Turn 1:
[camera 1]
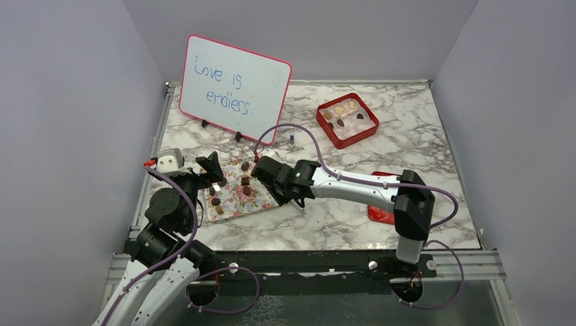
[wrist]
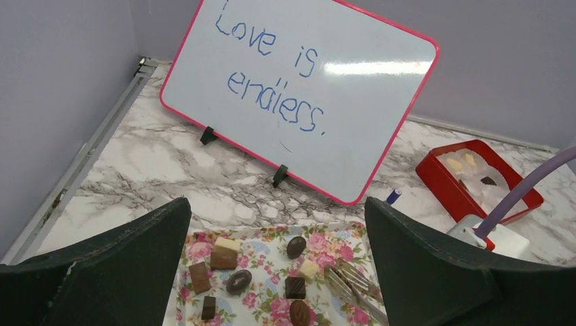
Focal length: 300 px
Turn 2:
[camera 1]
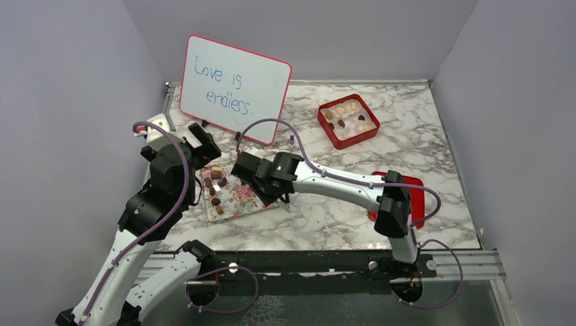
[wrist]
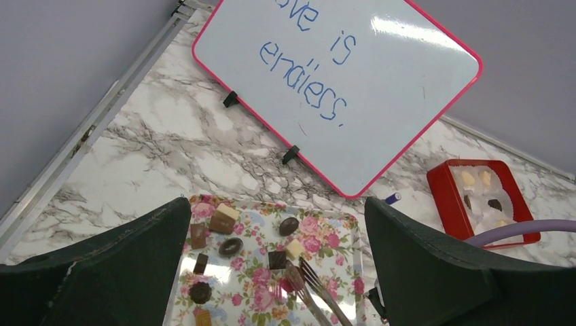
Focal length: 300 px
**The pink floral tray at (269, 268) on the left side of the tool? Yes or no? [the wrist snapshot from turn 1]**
yes

